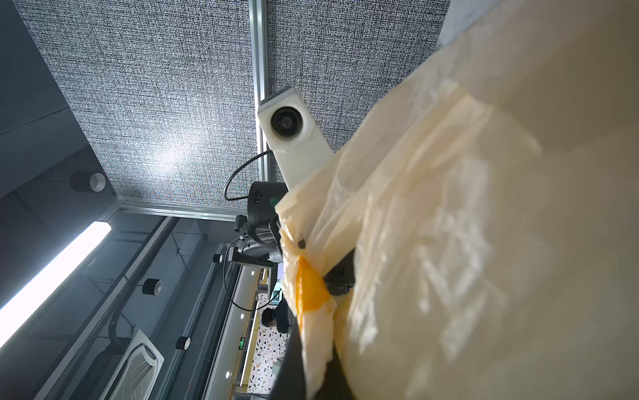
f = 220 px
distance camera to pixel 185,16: 0.51 meters
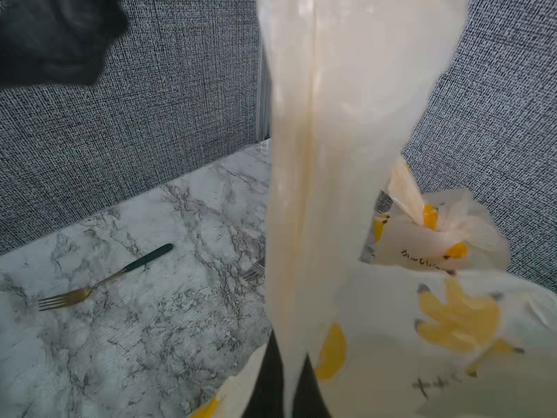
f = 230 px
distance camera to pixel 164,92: 0.54 meters
